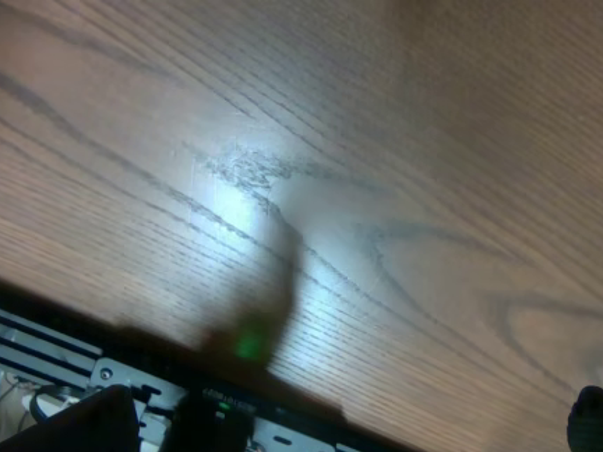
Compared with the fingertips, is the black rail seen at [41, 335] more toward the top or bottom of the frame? top
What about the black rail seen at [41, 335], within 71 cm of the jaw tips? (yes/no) yes
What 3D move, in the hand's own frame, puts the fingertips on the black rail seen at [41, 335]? left by 23.1 cm, down by 13.2 cm, forward by 20.2 cm
